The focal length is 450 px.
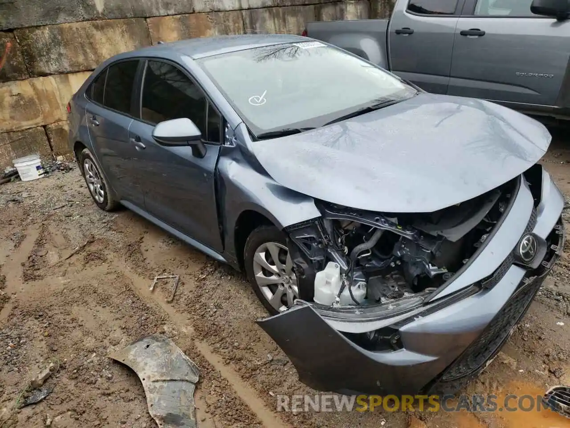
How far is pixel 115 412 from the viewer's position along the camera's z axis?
2531 mm

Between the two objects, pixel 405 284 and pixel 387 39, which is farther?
pixel 387 39

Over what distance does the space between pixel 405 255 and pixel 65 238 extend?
3.74 m

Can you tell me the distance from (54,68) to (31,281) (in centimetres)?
411

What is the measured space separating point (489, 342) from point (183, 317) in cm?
202

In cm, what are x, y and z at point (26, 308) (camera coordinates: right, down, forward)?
(-204, 74, 356)

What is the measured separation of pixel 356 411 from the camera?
2373 mm

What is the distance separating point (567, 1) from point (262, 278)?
398 cm

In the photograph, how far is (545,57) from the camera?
4512 millimetres

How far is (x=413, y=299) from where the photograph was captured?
6.64ft

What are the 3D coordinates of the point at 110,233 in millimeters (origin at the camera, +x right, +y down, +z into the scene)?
(-1796, 200, 4656)

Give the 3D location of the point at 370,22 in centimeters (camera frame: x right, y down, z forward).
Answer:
(112, -249, 590)

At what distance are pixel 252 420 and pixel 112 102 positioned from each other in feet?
10.0

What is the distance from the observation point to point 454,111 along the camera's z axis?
2.89 m

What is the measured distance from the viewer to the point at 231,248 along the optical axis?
306cm

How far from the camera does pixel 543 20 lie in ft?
14.9

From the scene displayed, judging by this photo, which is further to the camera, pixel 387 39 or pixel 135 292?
pixel 387 39

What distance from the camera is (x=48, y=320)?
336 centimetres

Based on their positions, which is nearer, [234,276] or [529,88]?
[234,276]

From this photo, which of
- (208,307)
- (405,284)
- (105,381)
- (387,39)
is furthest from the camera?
(387,39)

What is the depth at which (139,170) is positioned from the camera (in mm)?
3760

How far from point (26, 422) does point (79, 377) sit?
1.15 ft

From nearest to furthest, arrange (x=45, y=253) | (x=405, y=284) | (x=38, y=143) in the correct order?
(x=405, y=284), (x=45, y=253), (x=38, y=143)
